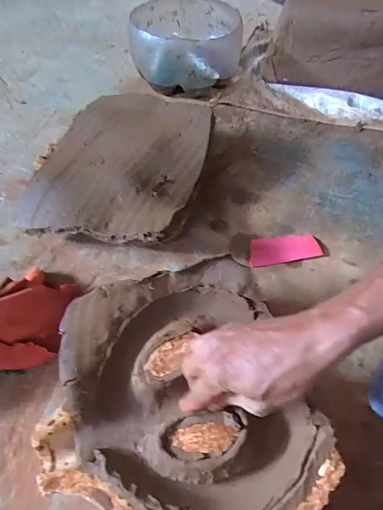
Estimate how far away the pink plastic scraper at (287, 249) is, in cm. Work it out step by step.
Edge pixels: (249, 255), (321, 246)
True size ≈ 11.3 cm
Size in the image = √((321 - 249)² + (255 - 246)²) = 73 px
Focal length ≈ 360 px
Depth = focal length · true size / size in the image = 360 · 11.3 / 73 = 55.7 cm
